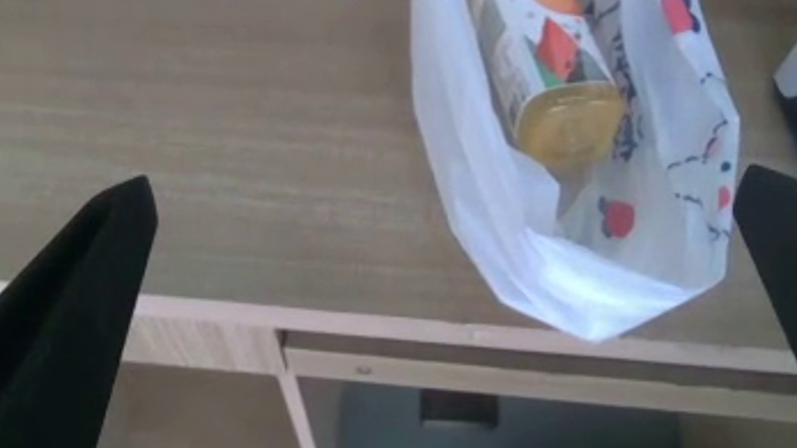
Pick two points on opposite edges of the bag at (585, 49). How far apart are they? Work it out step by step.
Real span ≈ 16.6 cm
Edge pixels: (413, 105), (702, 12)
Apparent span = √((702 - 413)² + (105 - 12)²) = 304 px
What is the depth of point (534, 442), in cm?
107.7
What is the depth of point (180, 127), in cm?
49.1
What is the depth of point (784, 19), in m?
0.554
